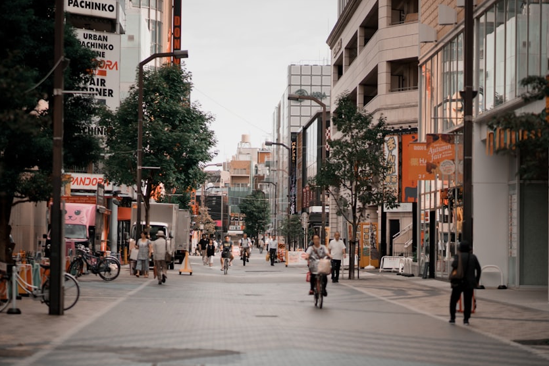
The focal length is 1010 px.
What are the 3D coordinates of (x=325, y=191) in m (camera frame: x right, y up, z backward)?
(2.39, -0.42, -47.27)

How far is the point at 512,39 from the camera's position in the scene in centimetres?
3023

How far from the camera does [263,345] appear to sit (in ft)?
48.5

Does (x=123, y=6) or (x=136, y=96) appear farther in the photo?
(x=123, y=6)

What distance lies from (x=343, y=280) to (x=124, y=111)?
18.6 metres

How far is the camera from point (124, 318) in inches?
756

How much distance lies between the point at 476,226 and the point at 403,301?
868cm

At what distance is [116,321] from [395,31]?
144 feet

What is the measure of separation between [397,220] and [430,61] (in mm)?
23800

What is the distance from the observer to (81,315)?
19607mm

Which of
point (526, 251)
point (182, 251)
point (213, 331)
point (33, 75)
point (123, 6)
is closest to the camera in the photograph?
point (213, 331)

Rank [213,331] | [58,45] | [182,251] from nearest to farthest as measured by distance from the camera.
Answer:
[213,331], [58,45], [182,251]

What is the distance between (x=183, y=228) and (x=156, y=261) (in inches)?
972

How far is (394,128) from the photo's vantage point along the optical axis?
60201 mm

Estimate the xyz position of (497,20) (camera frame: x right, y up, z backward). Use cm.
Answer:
(710, 519, -3217)

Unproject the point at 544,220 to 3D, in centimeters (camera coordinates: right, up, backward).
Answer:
(866, -119, -3247)

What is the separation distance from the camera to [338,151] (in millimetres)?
40561

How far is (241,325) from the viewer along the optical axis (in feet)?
59.1

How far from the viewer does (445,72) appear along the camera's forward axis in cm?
3896

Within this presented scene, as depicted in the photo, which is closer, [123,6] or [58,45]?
[58,45]

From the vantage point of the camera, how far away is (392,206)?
137 ft

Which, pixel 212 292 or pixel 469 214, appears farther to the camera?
pixel 212 292

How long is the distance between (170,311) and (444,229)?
62.8 feet
